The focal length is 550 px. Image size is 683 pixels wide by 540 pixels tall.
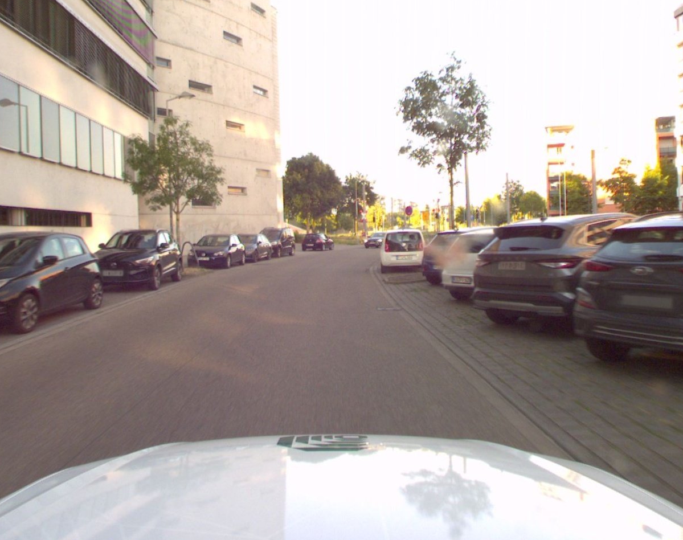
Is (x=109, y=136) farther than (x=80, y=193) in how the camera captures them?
Yes

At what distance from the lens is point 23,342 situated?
781 centimetres

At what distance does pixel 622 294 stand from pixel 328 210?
6520 cm

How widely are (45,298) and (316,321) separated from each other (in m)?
4.53

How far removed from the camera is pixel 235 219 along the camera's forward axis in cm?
3890

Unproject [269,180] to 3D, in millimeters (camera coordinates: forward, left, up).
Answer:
(42687, 5772, 6916)

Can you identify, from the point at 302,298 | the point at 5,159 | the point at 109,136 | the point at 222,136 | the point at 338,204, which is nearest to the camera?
the point at 302,298

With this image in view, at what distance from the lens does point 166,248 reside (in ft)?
50.4

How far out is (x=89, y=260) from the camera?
1062cm

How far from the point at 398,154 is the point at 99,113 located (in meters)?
13.9

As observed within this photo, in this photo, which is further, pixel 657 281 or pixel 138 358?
pixel 138 358

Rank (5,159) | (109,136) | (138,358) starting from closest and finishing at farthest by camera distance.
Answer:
(138,358), (5,159), (109,136)

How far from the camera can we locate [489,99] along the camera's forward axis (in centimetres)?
1654

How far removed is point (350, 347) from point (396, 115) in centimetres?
1251

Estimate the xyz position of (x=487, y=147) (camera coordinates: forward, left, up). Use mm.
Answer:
(17525, -4587, 3842)

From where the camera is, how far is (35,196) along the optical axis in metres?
18.0

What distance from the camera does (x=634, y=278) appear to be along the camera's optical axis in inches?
209

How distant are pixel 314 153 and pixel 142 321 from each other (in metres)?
60.8

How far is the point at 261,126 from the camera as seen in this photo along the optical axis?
136 ft

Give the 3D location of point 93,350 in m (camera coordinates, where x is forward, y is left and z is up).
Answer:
(7.23, 3.29, -1.03)

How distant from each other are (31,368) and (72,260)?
401 cm

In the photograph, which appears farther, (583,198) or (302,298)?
(583,198)

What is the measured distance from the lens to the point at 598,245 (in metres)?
5.93
